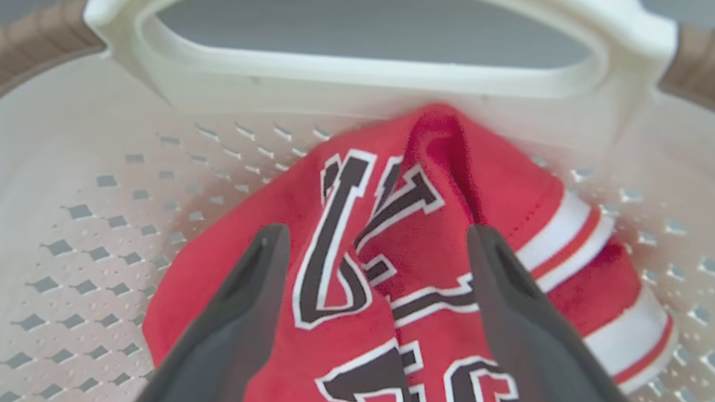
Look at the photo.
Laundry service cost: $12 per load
> quick check: pixel (640, 101) or pixel (243, 171) closer to cam? Answer in a sentence.
Pixel (640, 101) and pixel (243, 171) differ in depth, and the closer of them is pixel (640, 101).
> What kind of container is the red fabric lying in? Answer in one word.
Basket
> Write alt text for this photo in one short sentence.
A crumpled red garment with black and white lettering lies in a white plastic basket, seen between two dark gripper fingers.
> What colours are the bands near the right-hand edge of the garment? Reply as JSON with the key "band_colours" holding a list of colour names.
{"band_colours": ["white", "red"]}
> quick q: pixel (706, 43) farther from cam than pixel (387, 246)? True or false?
false
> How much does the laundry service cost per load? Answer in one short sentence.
The laundry service costs $12 per load.
